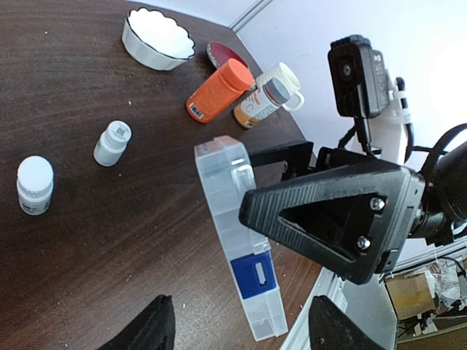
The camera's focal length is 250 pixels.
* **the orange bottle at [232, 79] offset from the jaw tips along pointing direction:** 29 centimeters
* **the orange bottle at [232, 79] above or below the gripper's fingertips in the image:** above
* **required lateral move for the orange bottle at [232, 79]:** left
